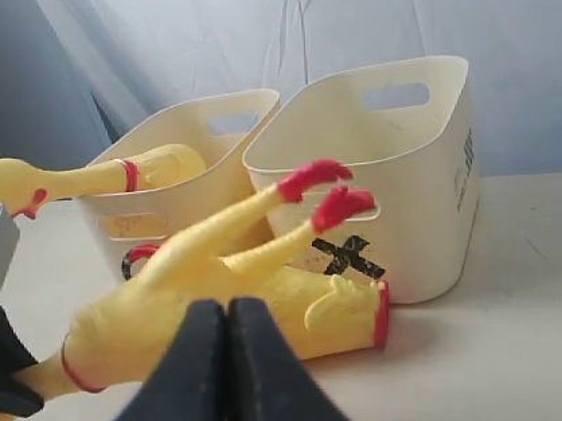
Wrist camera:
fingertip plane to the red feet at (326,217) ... 0.26 metres
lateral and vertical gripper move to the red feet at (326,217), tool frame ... 0.06 metres to the right, then 0.09 metres down
